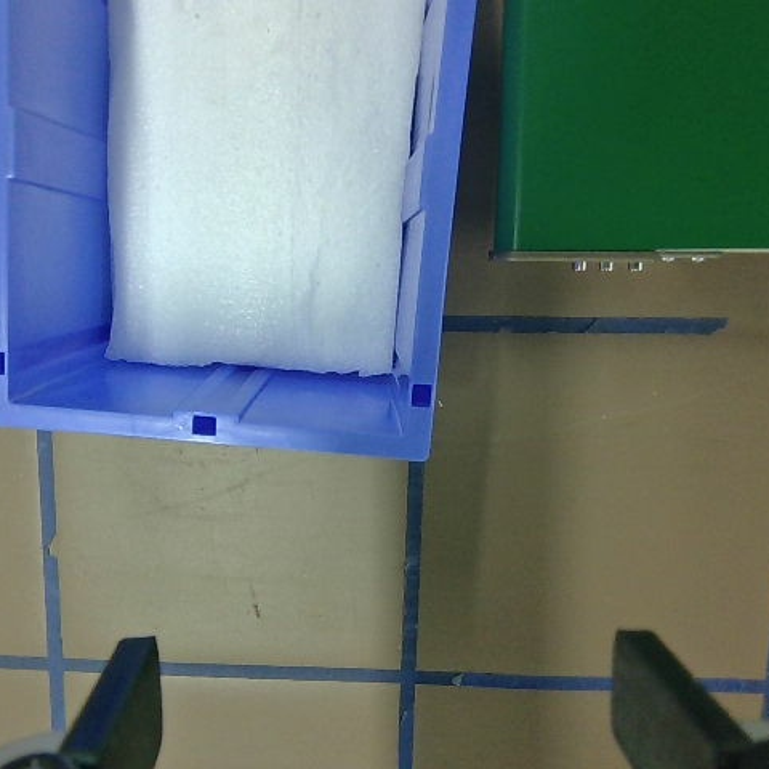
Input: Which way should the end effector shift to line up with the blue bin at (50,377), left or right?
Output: left
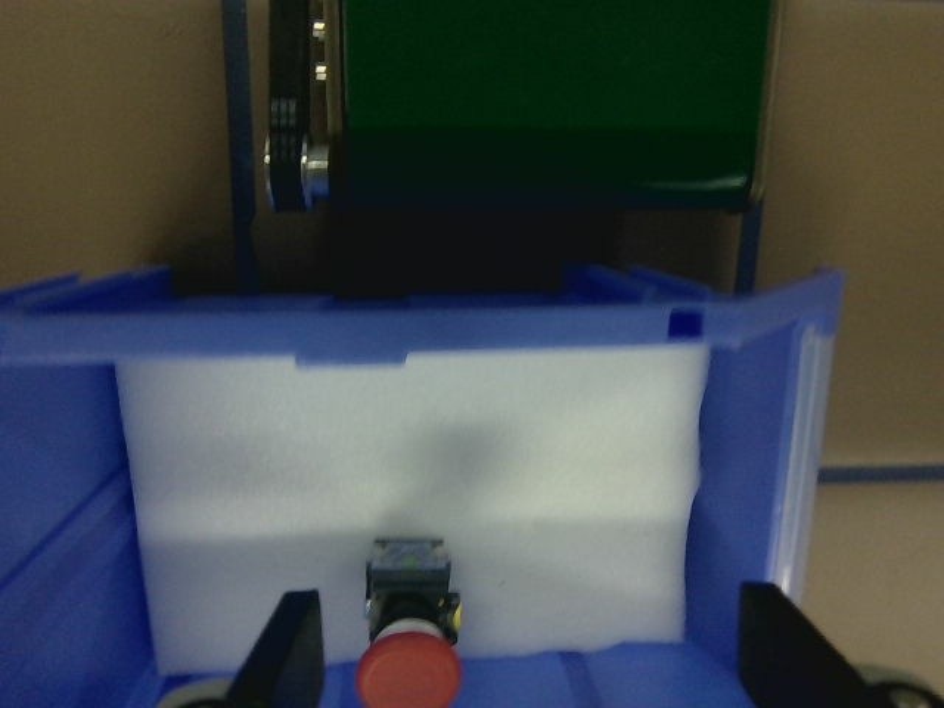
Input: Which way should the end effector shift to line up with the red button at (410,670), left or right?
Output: left
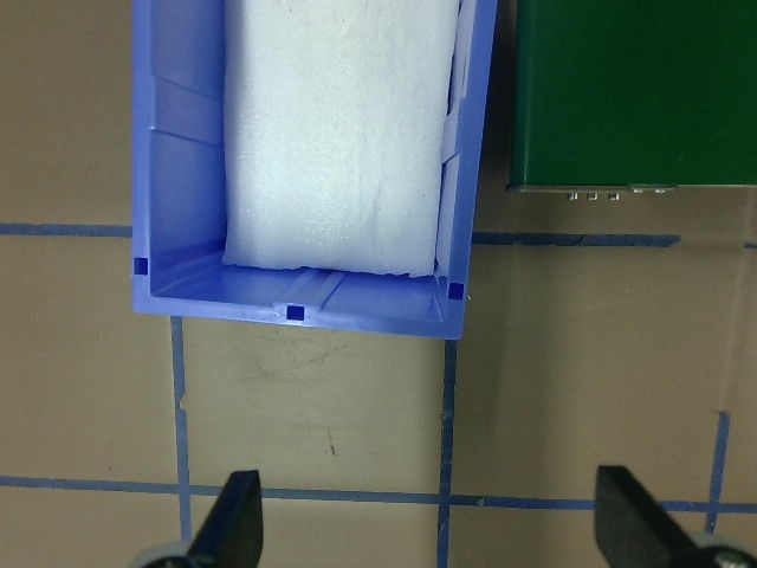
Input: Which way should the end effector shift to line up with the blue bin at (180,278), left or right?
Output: left
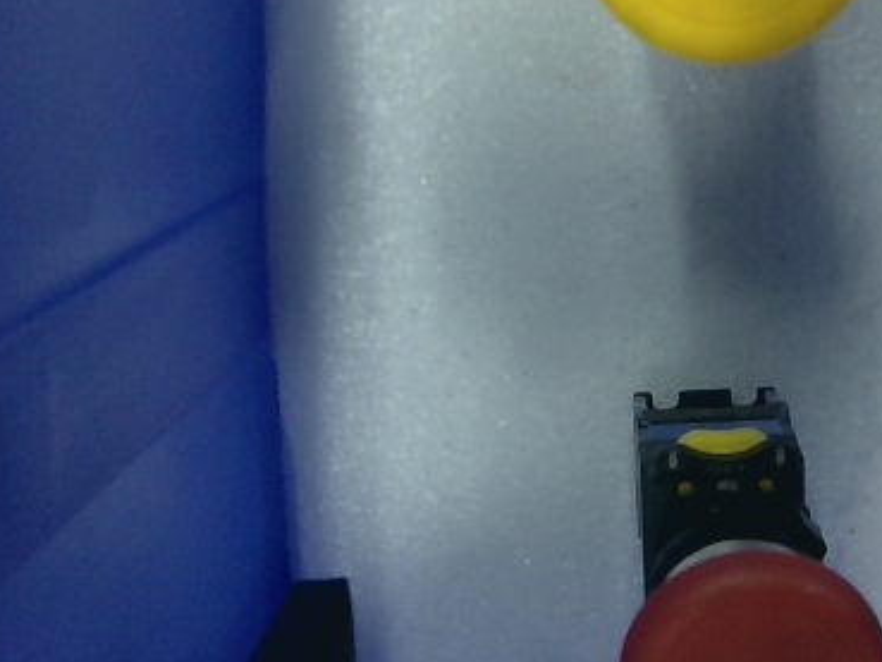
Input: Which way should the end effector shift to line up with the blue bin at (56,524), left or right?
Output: left
